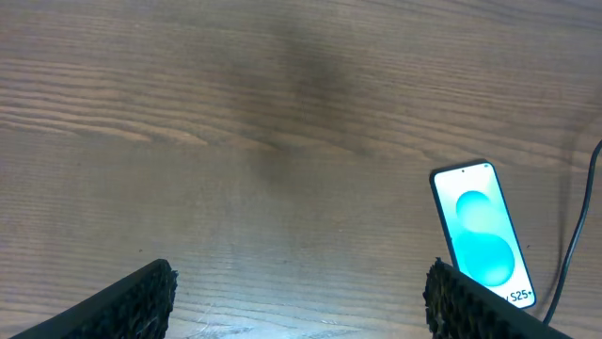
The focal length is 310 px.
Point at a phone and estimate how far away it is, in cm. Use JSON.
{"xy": [485, 252], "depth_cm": 32.0}
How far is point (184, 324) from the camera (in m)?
0.292
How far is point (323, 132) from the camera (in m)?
0.342
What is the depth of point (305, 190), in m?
0.327
